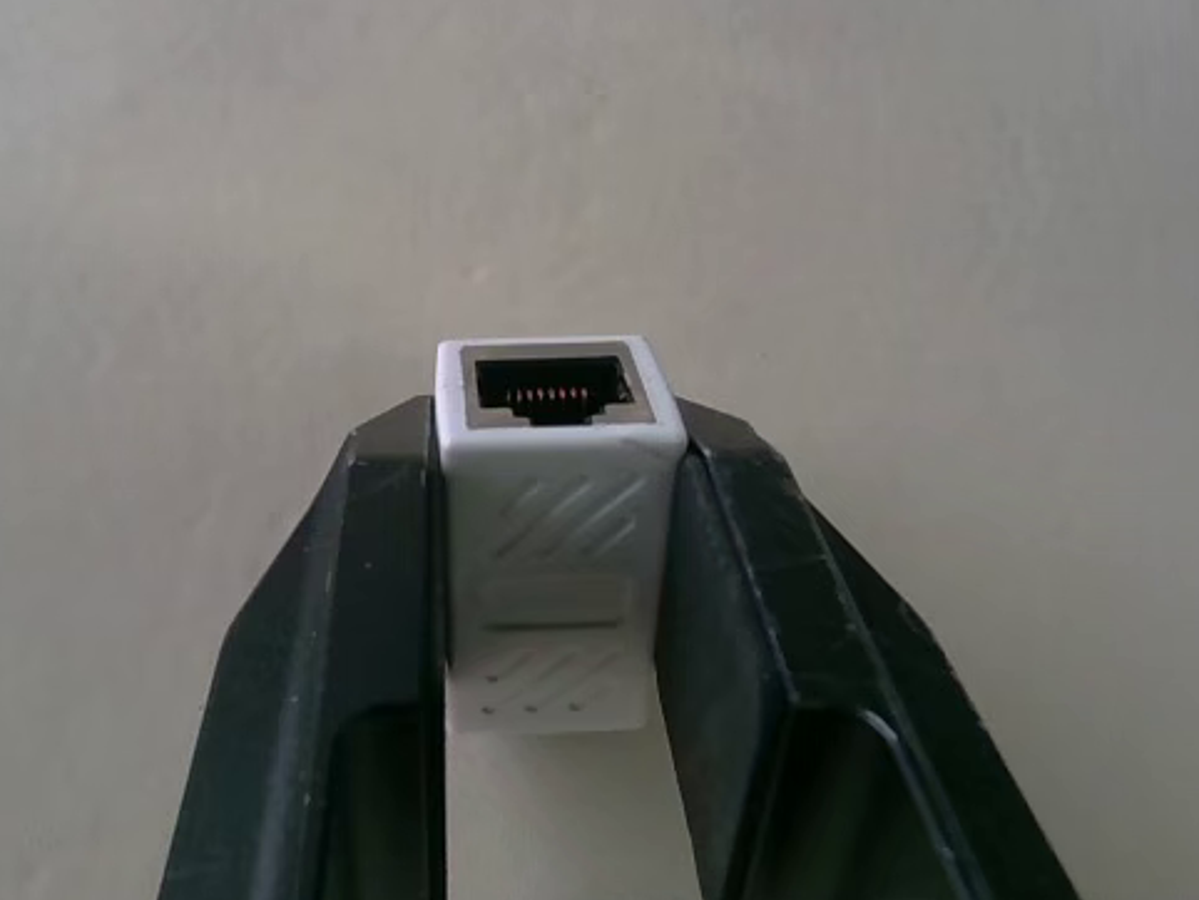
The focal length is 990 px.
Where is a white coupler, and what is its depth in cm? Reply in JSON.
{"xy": [558, 538], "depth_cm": 8.2}
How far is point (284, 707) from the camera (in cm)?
6.1
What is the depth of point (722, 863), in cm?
6.8
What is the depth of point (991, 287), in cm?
12.9
